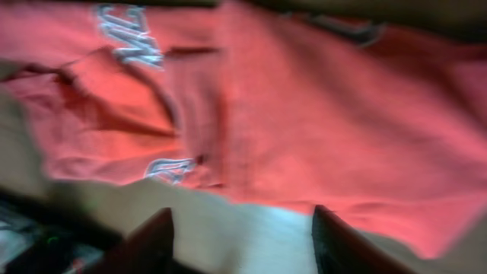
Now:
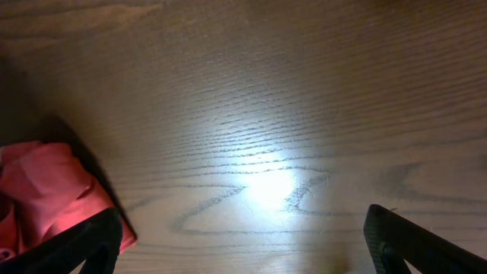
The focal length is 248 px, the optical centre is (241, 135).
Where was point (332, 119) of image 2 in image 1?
out of view
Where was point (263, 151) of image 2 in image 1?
out of view
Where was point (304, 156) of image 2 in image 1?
out of view
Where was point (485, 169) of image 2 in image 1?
out of view
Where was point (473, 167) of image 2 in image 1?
out of view
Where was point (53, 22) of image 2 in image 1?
out of view
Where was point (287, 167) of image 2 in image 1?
out of view
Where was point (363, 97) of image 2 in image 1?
out of view
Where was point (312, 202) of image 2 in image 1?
out of view
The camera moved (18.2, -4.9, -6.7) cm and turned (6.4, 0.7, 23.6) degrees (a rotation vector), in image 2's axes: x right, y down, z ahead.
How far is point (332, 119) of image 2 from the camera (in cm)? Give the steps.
Same point in image 1: out of view, so can't triangulate
Depth ≈ 21.6 cm
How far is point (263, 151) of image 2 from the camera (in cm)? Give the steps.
Same point in image 1: out of view, so can't triangulate
Depth ≈ 23.8 cm
